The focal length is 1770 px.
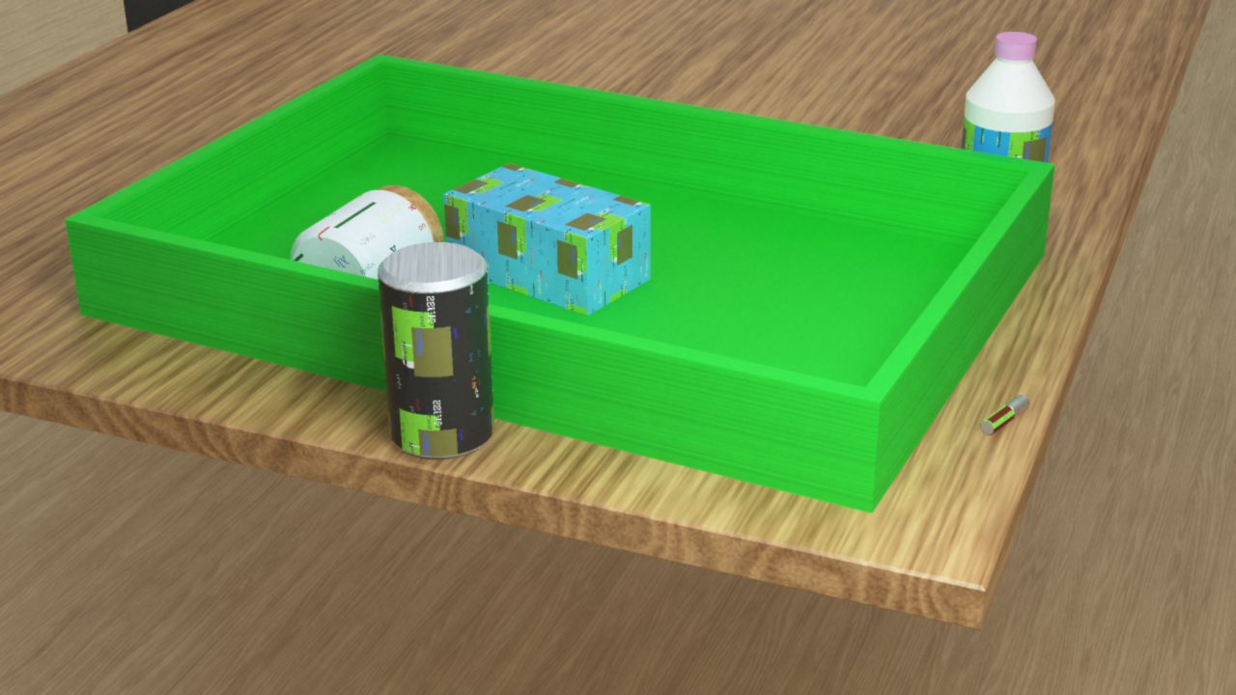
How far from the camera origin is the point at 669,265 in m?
1.342

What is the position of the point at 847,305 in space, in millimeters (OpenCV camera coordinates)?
(165, -30, 1281)

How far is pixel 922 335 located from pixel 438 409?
298 millimetres

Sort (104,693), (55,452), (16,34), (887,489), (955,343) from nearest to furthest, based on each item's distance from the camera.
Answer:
(887,489), (955,343), (104,693), (55,452), (16,34)

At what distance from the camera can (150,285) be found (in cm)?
123.7

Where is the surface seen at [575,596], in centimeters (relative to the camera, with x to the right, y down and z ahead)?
(-4.9, 28.6, 204.4)

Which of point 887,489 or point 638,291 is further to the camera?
point 638,291

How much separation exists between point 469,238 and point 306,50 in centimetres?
58.3

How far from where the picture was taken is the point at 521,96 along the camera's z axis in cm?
149.8

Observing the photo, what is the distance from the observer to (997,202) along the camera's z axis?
1.346m

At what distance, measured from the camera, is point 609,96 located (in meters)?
1.464

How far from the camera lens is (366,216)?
124.3 centimetres

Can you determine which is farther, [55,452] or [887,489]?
[55,452]

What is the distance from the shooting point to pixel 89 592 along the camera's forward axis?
2057 millimetres

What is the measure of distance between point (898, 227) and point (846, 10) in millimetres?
593

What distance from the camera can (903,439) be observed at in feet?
3.535

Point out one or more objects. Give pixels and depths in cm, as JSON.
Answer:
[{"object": "can", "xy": [436, 349], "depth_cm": 106.1}]

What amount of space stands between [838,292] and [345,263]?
14.10 inches
